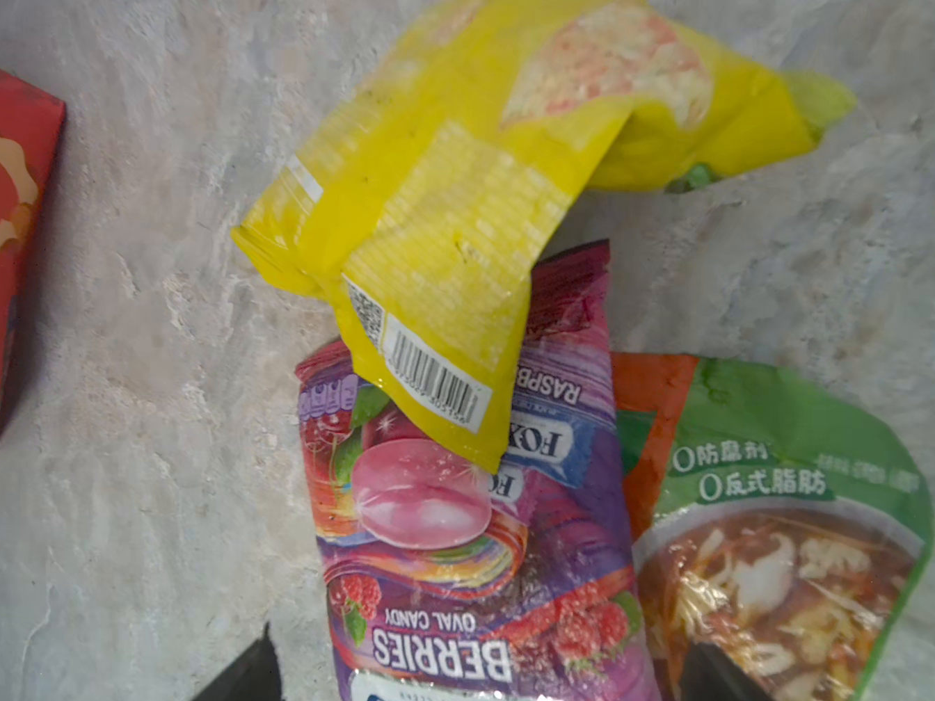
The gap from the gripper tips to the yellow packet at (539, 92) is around 11.1 centimetres.
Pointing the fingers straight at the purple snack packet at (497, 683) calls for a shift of 0.6 centimetres to the right and 3.9 centimetres down.
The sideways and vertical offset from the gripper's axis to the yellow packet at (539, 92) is 1.3 centimetres to the right and 9.7 centimetres up.
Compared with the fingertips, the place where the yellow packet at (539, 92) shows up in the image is higher.
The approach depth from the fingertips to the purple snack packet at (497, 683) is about 2.4 centimetres.
